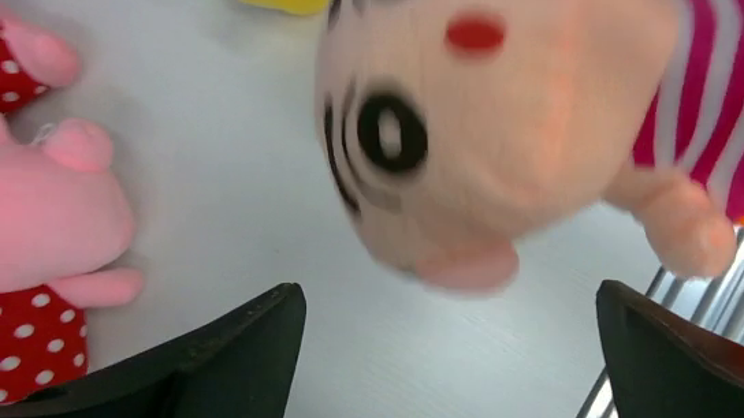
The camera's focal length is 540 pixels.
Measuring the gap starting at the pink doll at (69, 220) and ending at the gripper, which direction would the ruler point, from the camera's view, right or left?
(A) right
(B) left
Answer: (A) right
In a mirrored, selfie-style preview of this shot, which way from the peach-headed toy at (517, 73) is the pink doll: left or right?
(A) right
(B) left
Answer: (A) right
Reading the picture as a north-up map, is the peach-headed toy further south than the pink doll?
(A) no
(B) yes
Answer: (A) no
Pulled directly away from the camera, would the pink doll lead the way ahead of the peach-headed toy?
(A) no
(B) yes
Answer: (B) yes
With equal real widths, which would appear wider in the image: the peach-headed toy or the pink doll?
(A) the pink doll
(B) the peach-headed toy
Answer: (B) the peach-headed toy
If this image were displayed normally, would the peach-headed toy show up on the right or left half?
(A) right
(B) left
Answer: (A) right
